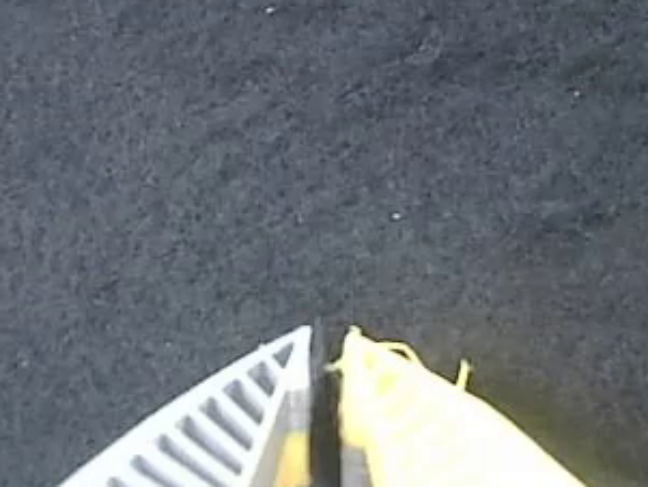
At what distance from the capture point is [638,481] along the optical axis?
17.9 centimetres

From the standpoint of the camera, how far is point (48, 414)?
0.22 metres

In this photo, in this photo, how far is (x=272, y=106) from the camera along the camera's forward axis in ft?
0.68

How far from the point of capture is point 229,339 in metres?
0.21

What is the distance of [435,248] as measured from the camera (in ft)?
0.63

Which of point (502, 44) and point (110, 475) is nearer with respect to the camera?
point (110, 475)

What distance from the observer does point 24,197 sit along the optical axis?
0.739 ft

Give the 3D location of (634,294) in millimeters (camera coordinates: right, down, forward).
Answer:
(57, 9, 181)

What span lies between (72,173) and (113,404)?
0.168 feet

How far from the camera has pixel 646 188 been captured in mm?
181

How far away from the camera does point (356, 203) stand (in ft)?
0.65

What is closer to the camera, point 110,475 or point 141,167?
point 110,475

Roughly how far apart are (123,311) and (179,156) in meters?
0.04

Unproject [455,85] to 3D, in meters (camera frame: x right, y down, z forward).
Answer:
(0.026, -0.032, 0.194)

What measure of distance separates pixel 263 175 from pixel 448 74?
44mm

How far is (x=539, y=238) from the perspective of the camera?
0.612 feet

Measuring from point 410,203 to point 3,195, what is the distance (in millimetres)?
95

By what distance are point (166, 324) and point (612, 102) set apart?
102 millimetres

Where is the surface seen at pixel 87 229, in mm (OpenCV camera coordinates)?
(-52, -3, 219)

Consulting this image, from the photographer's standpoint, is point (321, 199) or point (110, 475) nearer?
point (110, 475)
